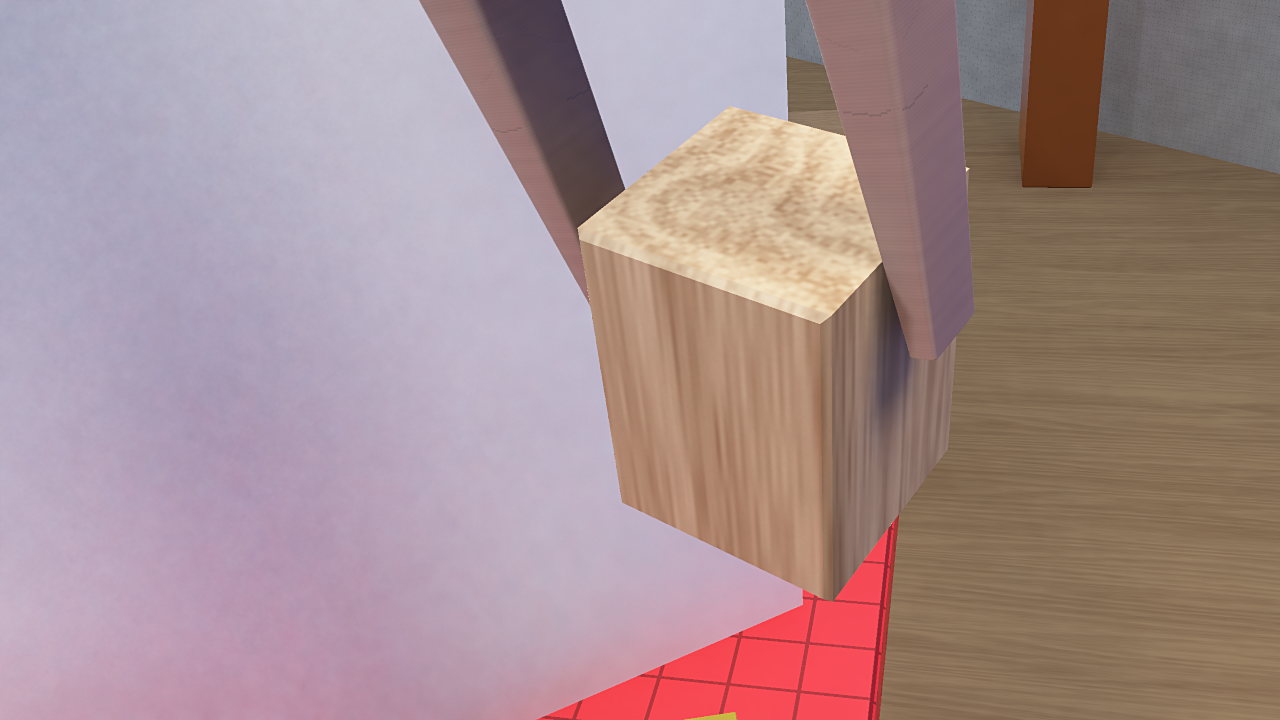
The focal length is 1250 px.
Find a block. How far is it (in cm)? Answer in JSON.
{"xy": [760, 352], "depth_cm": 17.9}
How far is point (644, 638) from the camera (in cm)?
43.9
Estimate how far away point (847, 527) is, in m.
0.199
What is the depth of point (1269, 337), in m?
2.135
